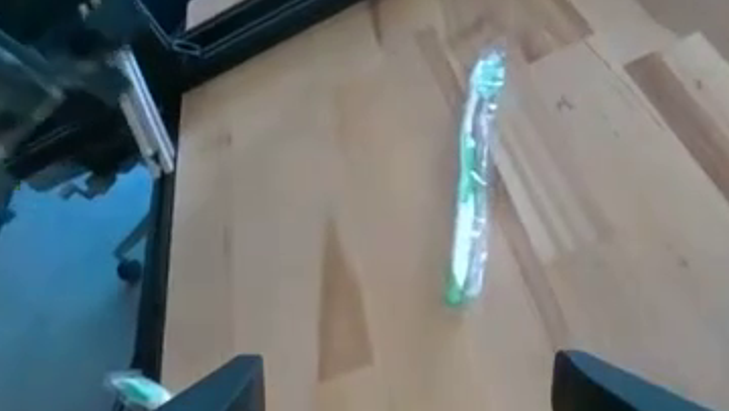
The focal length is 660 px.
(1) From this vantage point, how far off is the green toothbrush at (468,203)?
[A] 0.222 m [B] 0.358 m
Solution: B
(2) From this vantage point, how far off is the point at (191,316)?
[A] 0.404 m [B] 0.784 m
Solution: A
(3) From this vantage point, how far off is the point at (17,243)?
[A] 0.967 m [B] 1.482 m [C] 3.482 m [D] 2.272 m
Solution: D
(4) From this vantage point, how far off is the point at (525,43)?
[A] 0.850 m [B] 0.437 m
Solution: B
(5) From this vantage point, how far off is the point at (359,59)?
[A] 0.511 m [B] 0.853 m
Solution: A
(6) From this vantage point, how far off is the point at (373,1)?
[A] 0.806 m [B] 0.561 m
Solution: B
